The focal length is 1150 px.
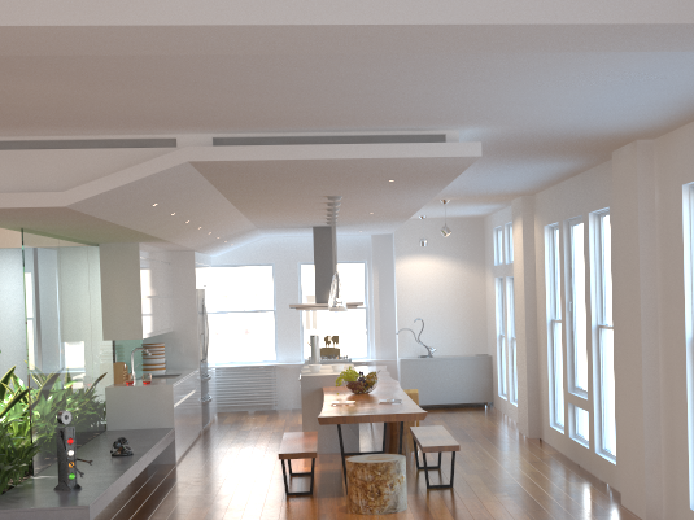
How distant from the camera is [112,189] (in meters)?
7.18

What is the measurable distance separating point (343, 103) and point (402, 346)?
10579 millimetres

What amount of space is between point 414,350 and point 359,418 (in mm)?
7333

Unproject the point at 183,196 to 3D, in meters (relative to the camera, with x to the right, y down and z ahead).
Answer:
(-1.20, -0.47, 8.76)

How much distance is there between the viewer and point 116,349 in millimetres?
12686

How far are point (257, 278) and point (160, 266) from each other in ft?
12.8

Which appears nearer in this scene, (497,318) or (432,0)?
(432,0)

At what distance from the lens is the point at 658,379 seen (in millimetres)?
7932

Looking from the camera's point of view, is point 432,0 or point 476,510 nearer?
point 432,0

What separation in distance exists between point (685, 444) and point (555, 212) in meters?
4.42

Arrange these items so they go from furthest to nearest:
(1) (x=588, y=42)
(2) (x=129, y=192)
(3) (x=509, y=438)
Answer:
(3) (x=509, y=438) > (2) (x=129, y=192) > (1) (x=588, y=42)

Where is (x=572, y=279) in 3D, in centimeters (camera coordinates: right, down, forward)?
(218, 18, 1101)

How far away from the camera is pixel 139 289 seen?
39.2ft

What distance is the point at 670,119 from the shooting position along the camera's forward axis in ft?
23.1

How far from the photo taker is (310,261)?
17.1 m

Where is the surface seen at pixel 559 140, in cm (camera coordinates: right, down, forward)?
(148, -83, 794)

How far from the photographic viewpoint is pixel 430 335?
1655 cm

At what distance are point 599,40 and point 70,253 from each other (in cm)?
723

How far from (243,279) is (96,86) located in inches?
458

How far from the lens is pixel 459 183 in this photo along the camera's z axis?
11.0 meters

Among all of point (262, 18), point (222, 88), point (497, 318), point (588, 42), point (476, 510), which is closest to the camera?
point (262, 18)

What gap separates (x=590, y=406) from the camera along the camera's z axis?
10091 millimetres

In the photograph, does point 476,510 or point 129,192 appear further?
point 476,510
